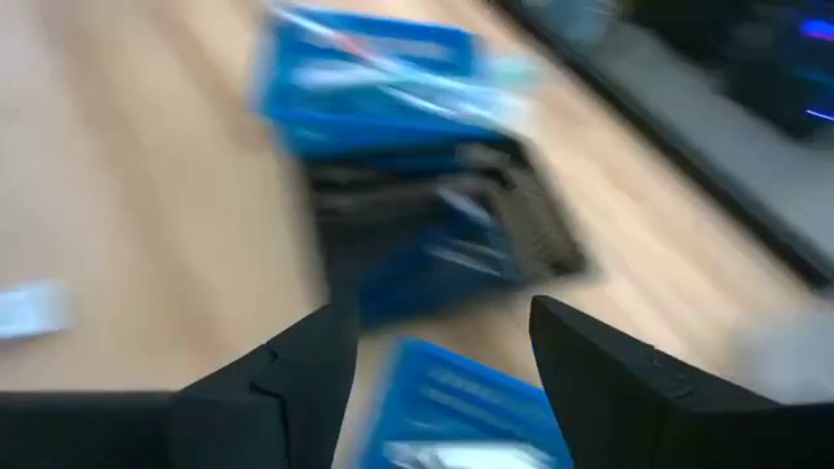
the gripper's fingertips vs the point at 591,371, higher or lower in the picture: higher
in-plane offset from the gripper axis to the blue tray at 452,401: right 0.4 in, down 4.1 in
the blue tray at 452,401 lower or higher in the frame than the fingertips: lower
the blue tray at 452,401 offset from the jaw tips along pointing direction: 3.2 in
